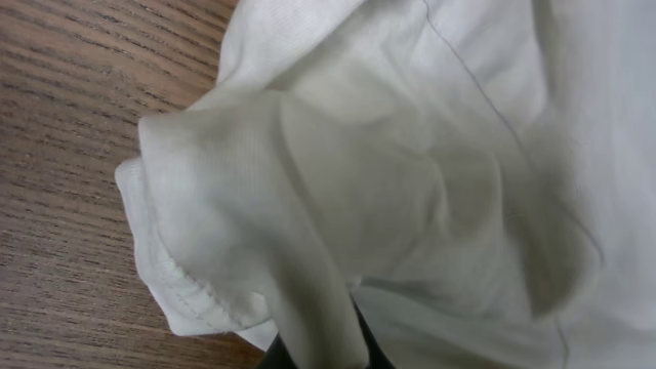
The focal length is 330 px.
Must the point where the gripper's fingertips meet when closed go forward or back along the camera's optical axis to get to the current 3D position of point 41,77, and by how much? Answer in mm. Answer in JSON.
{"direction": "back", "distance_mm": 18}

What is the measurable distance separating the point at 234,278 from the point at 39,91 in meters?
0.065

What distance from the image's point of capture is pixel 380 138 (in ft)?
0.313

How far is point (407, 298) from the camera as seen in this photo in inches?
4.29

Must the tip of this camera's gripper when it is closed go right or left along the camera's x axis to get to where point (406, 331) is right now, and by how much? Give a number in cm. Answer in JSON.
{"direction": "right", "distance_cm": 2.8}

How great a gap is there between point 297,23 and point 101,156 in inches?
2.33

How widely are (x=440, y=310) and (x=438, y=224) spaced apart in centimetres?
3.2

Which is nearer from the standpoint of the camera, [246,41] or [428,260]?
[246,41]

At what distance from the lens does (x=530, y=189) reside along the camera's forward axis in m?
0.114

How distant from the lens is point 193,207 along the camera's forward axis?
0.085m

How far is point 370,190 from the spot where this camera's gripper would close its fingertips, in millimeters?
35

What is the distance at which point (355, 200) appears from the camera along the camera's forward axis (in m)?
0.096

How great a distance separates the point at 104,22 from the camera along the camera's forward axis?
7.7 cm

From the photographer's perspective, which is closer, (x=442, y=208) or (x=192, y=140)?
(x=192, y=140)

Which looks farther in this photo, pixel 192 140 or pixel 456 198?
pixel 456 198

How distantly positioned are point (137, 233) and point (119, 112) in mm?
31

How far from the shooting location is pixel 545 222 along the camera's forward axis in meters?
0.119

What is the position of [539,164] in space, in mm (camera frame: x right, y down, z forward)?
(72, -7, 113)

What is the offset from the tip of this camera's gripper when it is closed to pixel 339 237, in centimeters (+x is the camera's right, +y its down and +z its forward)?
(0.4, -1.9, 0.2)

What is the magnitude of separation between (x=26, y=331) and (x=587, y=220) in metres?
0.185

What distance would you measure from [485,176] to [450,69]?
0.036 meters

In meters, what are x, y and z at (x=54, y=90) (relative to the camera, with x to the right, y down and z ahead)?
(-0.065, -0.022, 0.078)

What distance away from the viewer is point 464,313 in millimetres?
116

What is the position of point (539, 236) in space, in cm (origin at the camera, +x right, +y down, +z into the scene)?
(7.6, 1.8, 11.9)

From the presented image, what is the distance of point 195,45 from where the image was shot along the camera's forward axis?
8.1 cm
